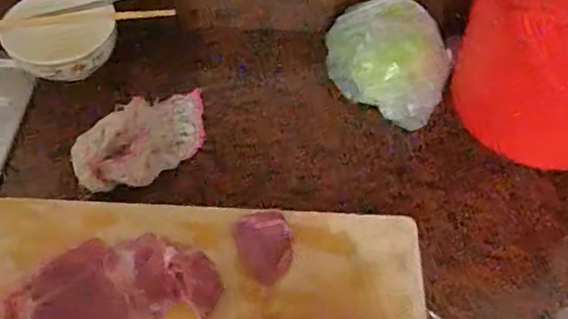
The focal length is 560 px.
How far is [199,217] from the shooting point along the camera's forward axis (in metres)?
0.51

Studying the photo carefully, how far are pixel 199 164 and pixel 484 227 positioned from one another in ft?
0.94

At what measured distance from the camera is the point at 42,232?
0.50 m

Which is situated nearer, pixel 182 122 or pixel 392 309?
pixel 392 309

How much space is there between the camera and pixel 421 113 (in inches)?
22.73

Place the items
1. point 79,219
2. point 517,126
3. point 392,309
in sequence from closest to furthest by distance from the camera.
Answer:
1. point 392,309
2. point 79,219
3. point 517,126

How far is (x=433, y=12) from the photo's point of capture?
2.083ft

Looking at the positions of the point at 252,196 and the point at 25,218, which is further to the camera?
the point at 252,196

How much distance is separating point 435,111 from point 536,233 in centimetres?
15.5

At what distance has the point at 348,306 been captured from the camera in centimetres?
46.2

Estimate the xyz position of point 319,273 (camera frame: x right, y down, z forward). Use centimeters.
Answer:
(3.0, 9.7, 47.8)

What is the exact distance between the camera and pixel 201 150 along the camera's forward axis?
582 millimetres

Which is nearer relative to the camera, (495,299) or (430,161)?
(495,299)

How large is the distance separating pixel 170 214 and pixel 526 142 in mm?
358

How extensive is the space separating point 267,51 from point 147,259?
29.7 centimetres

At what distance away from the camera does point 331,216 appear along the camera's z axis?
19.97 inches

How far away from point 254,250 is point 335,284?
0.08m

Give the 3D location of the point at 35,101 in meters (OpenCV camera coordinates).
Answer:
(-0.271, -0.063, 0.615)

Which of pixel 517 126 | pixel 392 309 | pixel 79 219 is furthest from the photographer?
pixel 517 126

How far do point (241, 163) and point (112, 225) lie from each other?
0.470ft

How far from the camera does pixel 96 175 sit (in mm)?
533

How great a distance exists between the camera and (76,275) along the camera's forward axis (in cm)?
44.0

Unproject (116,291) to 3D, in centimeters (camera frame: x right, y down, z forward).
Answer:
(-13.3, 10.5, 44.5)
